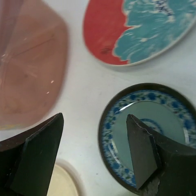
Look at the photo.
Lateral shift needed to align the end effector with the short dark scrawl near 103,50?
right: 0.9 centimeters
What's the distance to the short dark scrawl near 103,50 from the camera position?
~28.5 centimeters
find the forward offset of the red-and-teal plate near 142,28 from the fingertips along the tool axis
~16.9 centimeters
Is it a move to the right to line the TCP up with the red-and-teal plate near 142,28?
yes
